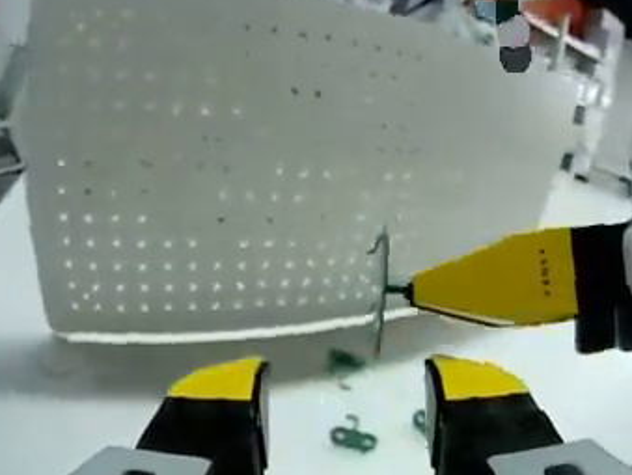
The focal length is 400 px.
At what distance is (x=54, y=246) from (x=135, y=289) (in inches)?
3.69

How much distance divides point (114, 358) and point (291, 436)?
7.87 inches

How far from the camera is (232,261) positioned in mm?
405

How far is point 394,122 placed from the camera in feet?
1.30

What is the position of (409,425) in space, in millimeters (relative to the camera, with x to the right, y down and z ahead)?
(92, 199, 373)

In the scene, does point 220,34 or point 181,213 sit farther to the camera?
point 181,213

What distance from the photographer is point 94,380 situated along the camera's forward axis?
34.1 centimetres

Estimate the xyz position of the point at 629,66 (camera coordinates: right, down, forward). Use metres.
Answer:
(4.068, -2.051, 3.583)

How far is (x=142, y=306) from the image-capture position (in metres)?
0.39

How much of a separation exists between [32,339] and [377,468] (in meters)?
0.38

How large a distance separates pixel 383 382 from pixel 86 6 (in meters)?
0.47

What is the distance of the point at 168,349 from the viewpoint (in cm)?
41.1

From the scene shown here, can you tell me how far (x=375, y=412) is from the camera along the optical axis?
1.263 ft

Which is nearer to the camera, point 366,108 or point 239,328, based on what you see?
point 366,108

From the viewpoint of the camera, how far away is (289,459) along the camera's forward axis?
1.047ft

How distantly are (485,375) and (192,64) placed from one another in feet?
1.01

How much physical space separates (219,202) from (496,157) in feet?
1.18

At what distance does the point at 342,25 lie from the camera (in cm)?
32.6

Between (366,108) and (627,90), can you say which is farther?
(627,90)

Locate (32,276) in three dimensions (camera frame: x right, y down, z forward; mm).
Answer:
(-388, 70, 443)

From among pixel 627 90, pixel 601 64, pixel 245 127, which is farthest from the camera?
pixel 627 90

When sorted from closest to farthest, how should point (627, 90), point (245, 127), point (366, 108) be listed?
1. point (245, 127)
2. point (366, 108)
3. point (627, 90)

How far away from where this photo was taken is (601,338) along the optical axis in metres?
0.12
